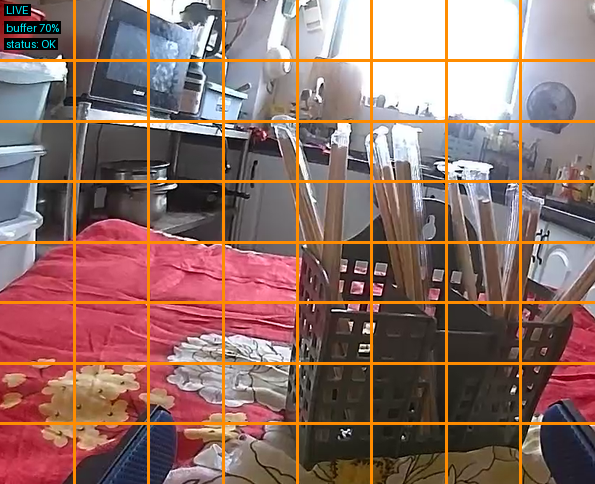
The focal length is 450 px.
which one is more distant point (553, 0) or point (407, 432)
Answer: Point (553, 0).
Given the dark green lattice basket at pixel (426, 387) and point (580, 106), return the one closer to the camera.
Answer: The dark green lattice basket at pixel (426, 387).
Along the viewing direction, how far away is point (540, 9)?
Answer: Approximately 7.0 feet.
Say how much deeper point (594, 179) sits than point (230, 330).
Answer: Approximately 5.2 feet.
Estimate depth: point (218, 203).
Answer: Approximately 6.4 feet.
